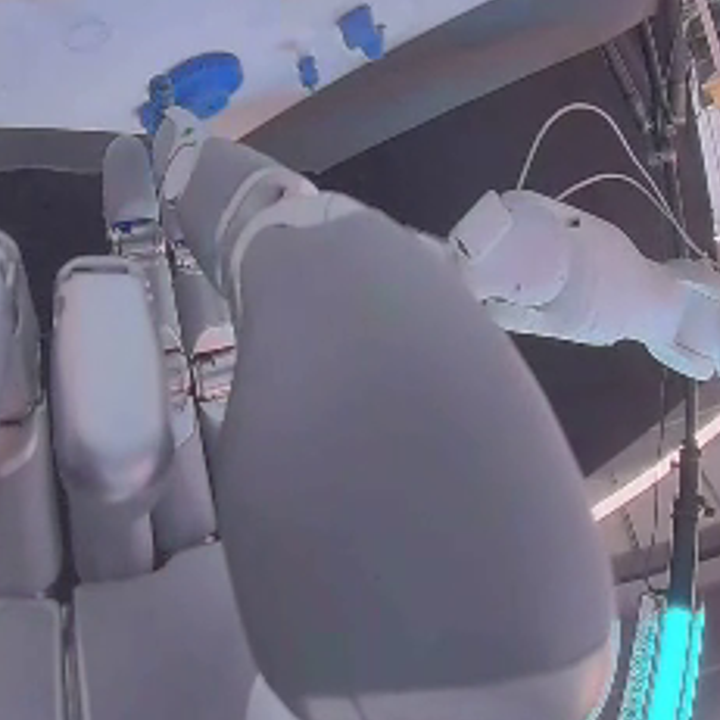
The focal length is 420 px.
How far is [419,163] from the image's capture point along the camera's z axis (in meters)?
0.722

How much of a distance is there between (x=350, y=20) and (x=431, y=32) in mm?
145

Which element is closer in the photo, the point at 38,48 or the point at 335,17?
the point at 38,48

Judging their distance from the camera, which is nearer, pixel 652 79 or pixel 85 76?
pixel 85 76

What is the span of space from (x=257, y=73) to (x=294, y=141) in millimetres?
249

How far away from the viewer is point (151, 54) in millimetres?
196

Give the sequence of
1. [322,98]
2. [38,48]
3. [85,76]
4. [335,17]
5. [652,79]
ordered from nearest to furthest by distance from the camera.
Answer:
[38,48] → [85,76] → [335,17] → [322,98] → [652,79]

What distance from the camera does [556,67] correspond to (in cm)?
64.0

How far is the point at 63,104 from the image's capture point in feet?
0.642

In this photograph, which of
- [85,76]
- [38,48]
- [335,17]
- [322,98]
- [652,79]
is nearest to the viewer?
[38,48]

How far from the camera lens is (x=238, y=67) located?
24.8 centimetres

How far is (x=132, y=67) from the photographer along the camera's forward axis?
0.198 metres

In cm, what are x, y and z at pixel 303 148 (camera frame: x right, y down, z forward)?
(-8.0, -25.1, 58.5)

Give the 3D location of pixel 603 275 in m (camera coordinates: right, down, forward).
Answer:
(0.246, -0.059, 0.386)

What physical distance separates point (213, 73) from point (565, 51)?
0.596m

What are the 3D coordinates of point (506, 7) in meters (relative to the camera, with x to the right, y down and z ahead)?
(0.150, -0.259, 0.332)

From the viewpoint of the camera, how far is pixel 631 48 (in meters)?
0.620

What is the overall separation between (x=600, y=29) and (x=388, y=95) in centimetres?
35.5

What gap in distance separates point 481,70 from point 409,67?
6.74 inches

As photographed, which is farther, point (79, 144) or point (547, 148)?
point (547, 148)

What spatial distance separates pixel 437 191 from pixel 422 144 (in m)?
0.073

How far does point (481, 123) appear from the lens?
68.8 cm

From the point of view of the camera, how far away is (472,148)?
701 mm
